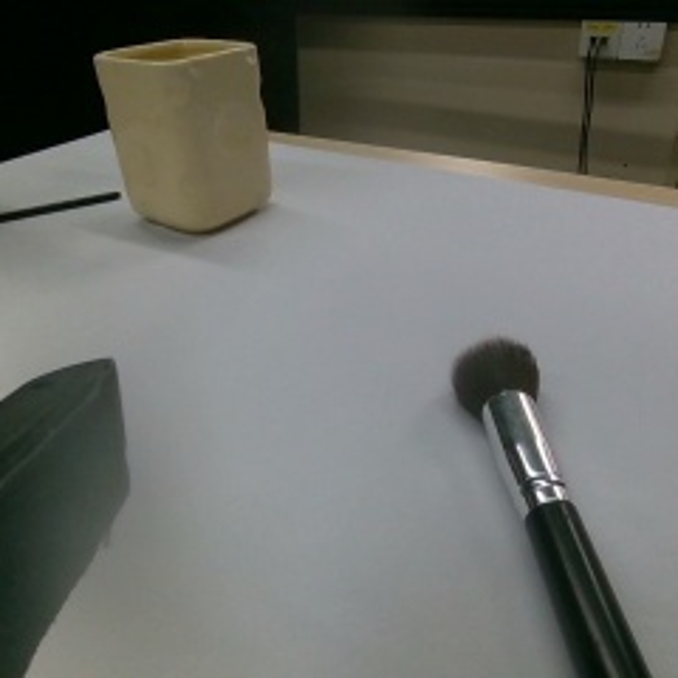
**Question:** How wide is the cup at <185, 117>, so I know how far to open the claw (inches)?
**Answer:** Probably around 3.7 inches.

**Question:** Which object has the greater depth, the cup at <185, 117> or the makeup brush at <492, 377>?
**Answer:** The cup is further.

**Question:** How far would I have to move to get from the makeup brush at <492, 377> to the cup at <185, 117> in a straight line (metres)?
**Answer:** 0.252 metres or so.

